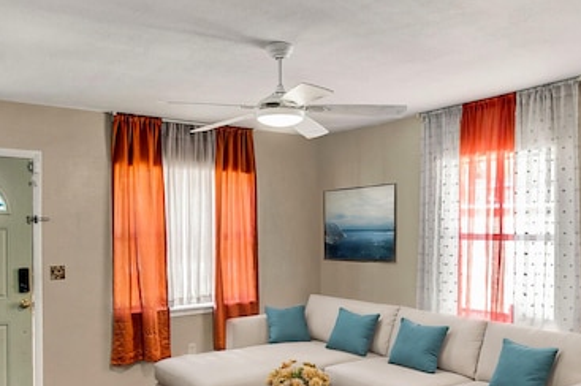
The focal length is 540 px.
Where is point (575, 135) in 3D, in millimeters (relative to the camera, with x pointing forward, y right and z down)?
(3883, 2016, -397)

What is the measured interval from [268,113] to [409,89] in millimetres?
1515

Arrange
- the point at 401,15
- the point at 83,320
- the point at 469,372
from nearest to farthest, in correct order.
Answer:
1. the point at 401,15
2. the point at 469,372
3. the point at 83,320

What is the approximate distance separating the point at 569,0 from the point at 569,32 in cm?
46

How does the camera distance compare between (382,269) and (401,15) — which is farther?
(382,269)

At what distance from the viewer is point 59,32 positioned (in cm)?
295

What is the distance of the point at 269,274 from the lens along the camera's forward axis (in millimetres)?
5778

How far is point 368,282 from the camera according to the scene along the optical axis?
18.2 feet

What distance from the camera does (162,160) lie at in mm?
5088

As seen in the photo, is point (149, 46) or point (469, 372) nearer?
point (149, 46)

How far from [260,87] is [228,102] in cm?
50

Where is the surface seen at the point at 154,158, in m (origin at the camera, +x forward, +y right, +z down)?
(5.02, -1.26, -0.30)

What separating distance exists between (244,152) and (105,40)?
2.65m

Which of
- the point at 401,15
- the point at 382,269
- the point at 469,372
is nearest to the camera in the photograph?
the point at 401,15

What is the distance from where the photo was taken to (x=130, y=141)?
16.1 feet

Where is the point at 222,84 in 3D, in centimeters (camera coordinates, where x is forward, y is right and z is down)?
(400, -50, -78)

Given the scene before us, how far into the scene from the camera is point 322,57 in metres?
3.43

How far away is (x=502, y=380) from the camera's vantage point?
11.0 feet

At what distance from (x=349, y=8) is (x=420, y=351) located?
2.54m

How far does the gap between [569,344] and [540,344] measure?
186mm

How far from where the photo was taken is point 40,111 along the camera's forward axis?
455 centimetres

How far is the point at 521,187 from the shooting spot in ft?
13.8

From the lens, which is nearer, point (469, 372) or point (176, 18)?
point (176, 18)
